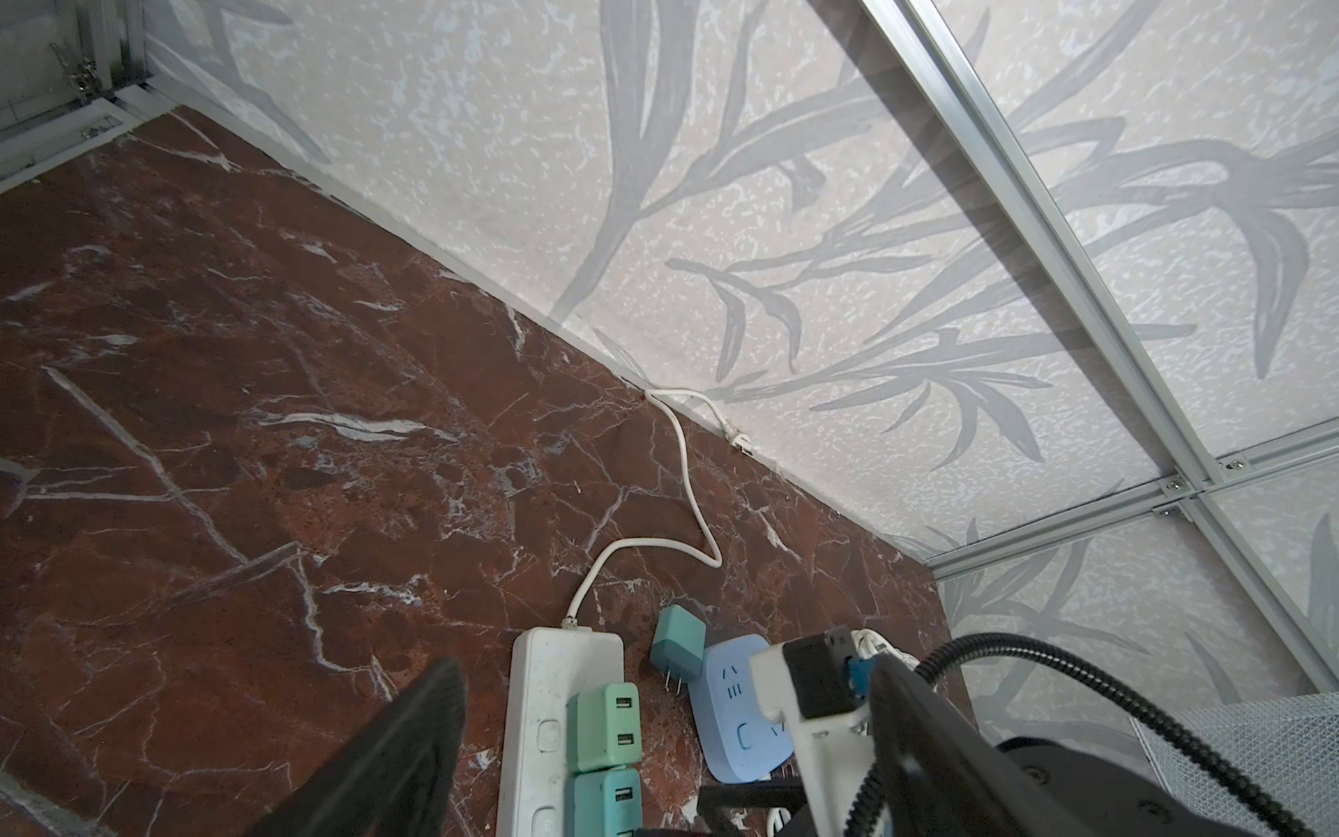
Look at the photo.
the teal plug at (x=681, y=632) span across (inches) = 1.9
the teal plug at (x=681, y=632) z distance from camera (inches) = 16.1
